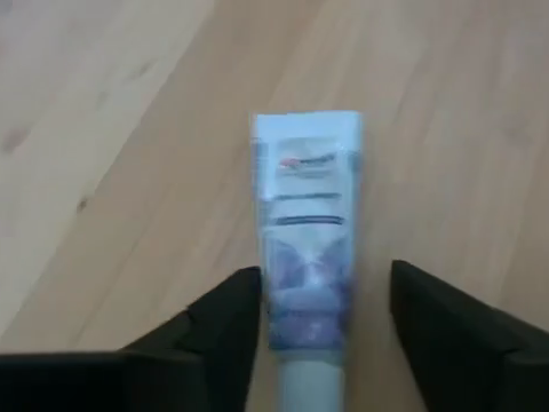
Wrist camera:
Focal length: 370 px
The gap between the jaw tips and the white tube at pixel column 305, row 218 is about twenty-three millimetres.
